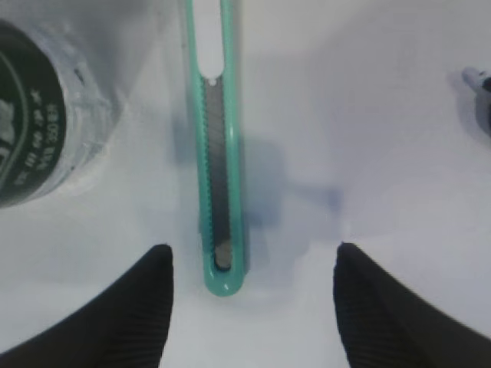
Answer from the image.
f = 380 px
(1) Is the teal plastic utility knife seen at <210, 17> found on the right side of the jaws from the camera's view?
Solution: No
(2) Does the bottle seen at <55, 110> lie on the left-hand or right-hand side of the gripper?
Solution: Left
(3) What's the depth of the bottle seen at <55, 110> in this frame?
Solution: 0.109 m
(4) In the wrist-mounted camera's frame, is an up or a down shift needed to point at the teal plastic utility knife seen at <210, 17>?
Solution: Up
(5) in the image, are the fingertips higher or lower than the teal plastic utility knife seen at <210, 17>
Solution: Lower
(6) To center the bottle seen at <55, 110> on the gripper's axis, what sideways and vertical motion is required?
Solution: 0.057 m left, 0.050 m up
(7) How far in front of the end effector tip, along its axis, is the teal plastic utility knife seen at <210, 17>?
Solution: 0.044 m
